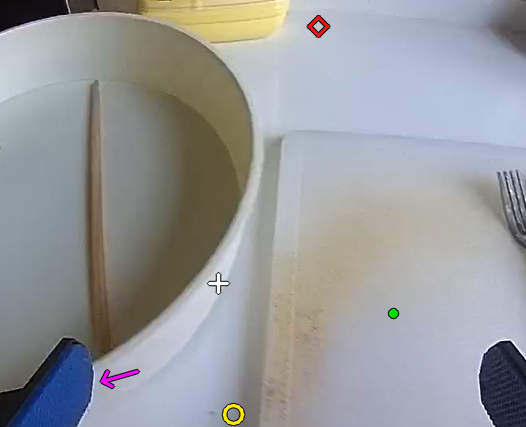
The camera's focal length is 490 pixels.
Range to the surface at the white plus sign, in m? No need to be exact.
0.23 meters.
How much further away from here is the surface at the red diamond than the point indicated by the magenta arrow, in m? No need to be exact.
0.26 meters.
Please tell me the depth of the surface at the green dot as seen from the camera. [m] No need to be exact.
0.26 meters.
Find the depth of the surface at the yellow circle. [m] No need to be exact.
0.23 meters.
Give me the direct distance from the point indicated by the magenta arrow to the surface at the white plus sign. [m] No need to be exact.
0.07 meters.
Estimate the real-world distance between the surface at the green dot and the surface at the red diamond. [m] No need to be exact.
0.30 meters.
